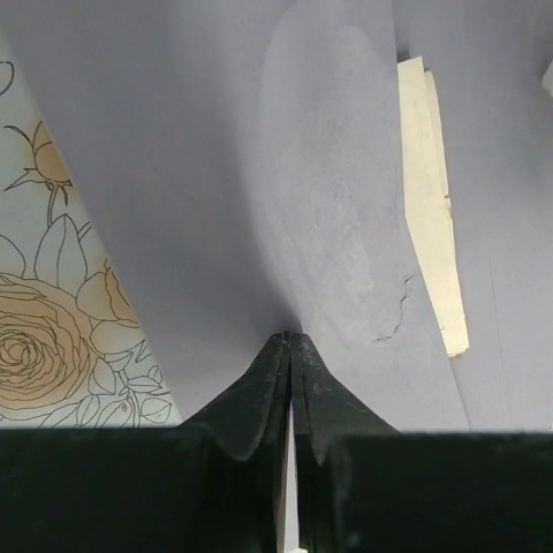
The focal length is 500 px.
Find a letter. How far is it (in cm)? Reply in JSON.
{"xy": [434, 207], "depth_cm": 15.0}
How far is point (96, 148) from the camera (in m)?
0.12
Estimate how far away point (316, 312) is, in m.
0.15
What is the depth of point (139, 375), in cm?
14.5
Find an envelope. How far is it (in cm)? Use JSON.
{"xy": [188, 173], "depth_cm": 12.7}
